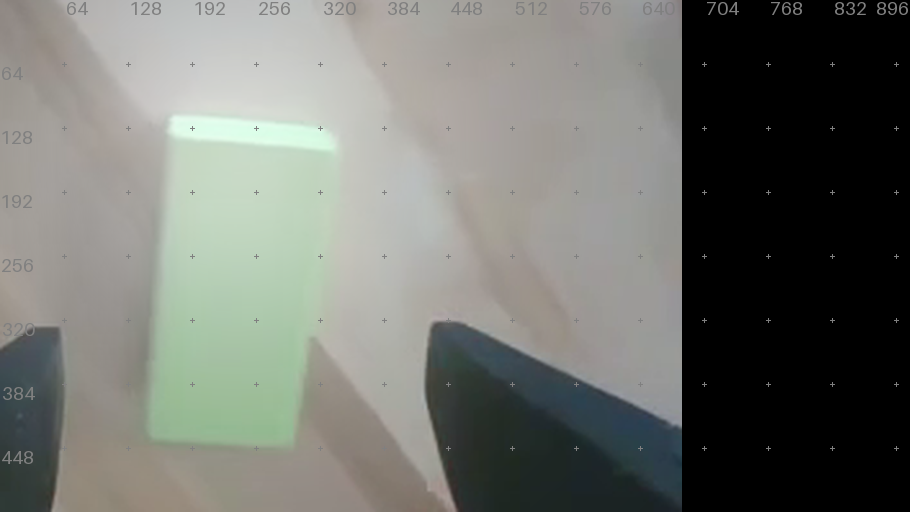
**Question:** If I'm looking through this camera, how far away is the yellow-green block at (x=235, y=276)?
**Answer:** I'd estimate 15.2 centimetres.

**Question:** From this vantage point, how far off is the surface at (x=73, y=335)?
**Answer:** I'd estimate 16.4 centimetres.

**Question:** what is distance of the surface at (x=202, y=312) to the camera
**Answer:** Looks like 15.3 centimetres.

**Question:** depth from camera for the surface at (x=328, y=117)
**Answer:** About 15.6 centimetres.

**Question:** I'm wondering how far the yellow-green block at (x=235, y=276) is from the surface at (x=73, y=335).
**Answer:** Around 3.9 centimetres.

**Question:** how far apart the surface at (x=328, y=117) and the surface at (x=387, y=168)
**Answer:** Close to 1.5 centimetres.

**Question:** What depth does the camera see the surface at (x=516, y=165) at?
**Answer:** It's roughly 16.7 centimetres from the lens.

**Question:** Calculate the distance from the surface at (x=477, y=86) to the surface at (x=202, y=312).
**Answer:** I'd say 6.5 centimetres.

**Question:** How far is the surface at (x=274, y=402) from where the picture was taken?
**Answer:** About 16.3 centimetres from the camera.

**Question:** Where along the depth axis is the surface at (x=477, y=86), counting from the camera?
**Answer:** It's 15.9 centimetres away.

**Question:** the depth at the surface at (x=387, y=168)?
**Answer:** Around 16.2 centimetres.

